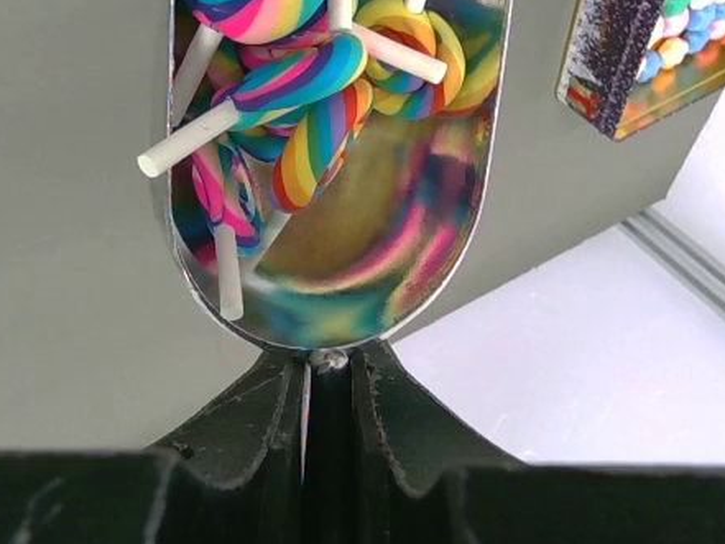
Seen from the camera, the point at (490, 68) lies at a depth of 13.0 centimetres.
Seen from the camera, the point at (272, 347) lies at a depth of 11.9 centimetres.
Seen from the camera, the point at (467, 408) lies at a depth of 59.0 centimetres.
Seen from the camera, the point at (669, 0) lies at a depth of 41.6 centimetres.
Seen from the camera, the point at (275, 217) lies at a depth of 12.9 centimetres.
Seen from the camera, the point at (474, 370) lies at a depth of 61.6 centimetres.
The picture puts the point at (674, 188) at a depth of 70.5 centimetres.
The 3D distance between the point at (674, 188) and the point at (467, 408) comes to 34.7 centimetres.
